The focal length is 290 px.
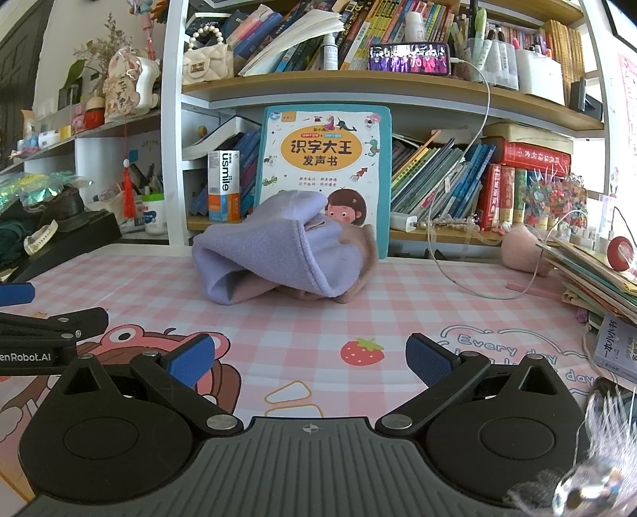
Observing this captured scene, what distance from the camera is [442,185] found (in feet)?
1.737

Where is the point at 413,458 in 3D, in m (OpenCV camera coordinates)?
(0.020, 0.036, 0.044)

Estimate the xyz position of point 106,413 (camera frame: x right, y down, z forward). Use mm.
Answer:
(-45, 33, 49)

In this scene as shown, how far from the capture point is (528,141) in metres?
0.455

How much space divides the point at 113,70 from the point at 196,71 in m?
0.242

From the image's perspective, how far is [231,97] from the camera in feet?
1.855

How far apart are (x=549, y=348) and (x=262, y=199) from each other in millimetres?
492

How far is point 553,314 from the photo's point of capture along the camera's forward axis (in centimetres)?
27.9

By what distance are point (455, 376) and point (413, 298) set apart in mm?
289

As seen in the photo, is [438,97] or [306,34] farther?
[438,97]

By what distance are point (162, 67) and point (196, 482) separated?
0.734 metres

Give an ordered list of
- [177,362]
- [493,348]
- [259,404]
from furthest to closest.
[493,348] > [259,404] > [177,362]

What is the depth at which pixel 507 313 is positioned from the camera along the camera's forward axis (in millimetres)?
293

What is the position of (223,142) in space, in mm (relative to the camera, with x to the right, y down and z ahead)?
(-169, -244, 544)

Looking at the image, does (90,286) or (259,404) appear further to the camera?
(90,286)

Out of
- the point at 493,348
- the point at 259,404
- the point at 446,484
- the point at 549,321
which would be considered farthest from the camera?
the point at 549,321

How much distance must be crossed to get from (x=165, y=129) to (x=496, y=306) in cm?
63.4

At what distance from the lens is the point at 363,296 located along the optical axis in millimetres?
353

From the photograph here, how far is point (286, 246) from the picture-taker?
0.259 metres

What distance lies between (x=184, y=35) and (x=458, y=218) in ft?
2.224

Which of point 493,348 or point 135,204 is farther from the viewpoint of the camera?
point 135,204

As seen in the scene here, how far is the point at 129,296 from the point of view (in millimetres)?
342

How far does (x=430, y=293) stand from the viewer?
35.5 cm
